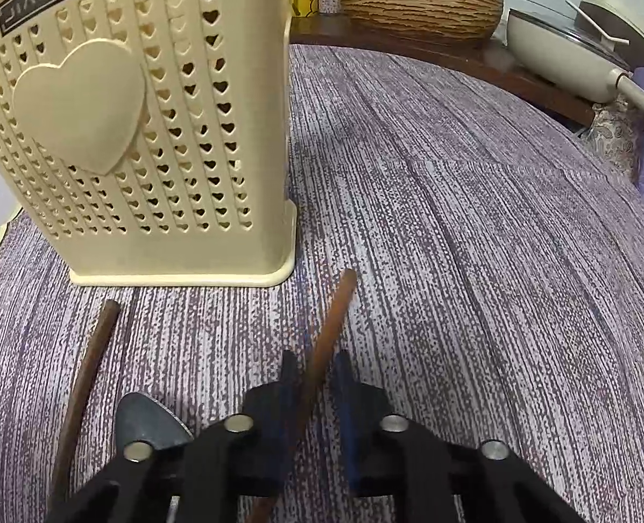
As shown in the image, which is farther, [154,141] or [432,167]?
[432,167]

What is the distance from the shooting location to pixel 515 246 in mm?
174

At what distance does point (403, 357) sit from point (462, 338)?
3.0 cm

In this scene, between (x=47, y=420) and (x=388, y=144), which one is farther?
(x=388, y=144)

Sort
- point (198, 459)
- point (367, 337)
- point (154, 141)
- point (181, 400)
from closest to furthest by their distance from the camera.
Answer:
point (198, 459), point (154, 141), point (181, 400), point (367, 337)

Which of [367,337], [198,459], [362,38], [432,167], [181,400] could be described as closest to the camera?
[198,459]

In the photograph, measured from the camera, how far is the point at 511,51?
49.4 cm

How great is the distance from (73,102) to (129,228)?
61 mm

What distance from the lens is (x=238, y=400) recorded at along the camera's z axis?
11.7 centimetres

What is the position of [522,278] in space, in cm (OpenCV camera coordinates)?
(11.0, 0.8, 15.9)

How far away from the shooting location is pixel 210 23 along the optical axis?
0.065m

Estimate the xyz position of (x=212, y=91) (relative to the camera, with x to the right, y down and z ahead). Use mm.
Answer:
(-30, -49, 81)

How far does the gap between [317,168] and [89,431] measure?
200mm

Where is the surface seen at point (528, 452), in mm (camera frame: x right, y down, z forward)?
(86, 77, 100)

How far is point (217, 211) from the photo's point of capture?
0.397ft

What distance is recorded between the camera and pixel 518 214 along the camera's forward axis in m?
0.195

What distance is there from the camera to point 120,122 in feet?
0.274

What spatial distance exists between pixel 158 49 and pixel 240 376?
119 mm

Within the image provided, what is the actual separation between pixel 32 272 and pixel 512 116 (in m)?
0.472

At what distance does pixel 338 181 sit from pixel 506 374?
14.7 cm

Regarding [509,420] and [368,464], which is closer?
[368,464]

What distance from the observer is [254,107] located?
0.288 feet

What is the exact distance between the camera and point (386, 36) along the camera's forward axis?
0.540 metres
